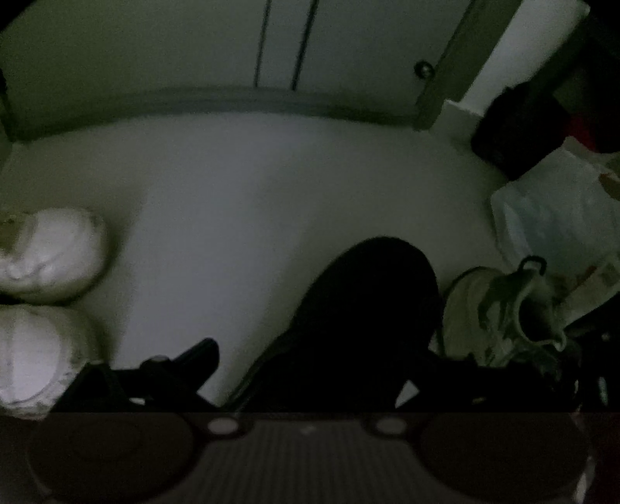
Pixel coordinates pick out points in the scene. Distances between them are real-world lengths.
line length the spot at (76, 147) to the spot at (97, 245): 24 cm
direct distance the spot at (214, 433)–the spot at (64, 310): 20 cm
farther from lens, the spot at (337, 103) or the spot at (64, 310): the spot at (337, 103)
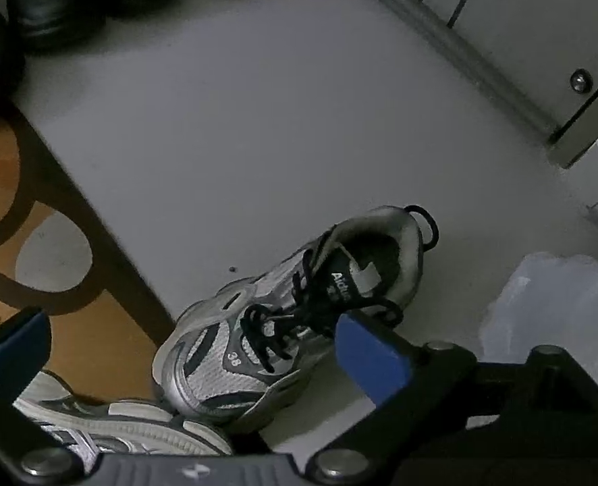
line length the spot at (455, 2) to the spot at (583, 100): 21 cm
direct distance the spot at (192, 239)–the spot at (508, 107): 45 cm
